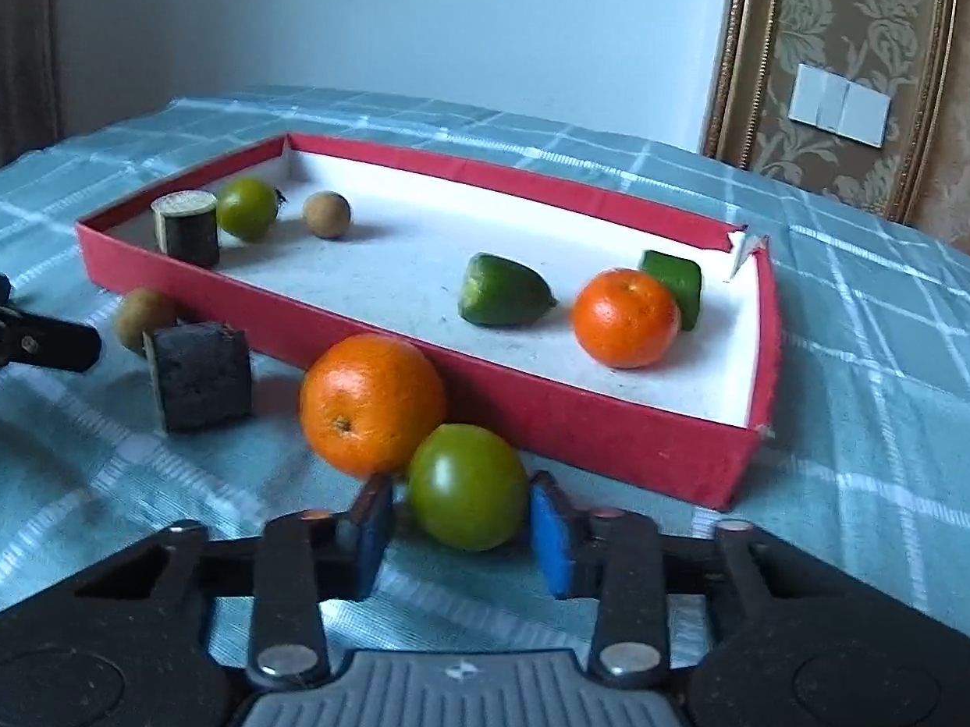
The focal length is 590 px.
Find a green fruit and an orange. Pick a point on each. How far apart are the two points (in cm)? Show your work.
Green fruit: at (466, 485), depth ≈ 14.1 cm
Orange: at (371, 403), depth ≈ 15.6 cm
Offset in the image plane ≈ 3.2 cm
Depth offset = 15.6 − 14.1 = 1.5 cm
Straight-line distance = √(offset in the image plane² + depth offset²) = √(3.2² + 1.5²) = 3.5 cm
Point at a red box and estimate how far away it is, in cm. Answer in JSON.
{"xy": [545, 409], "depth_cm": 17.5}
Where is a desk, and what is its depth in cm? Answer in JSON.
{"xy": [934, 375], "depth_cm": 25.7}
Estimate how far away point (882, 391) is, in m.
0.239
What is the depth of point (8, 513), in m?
0.140
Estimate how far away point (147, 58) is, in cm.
87.1
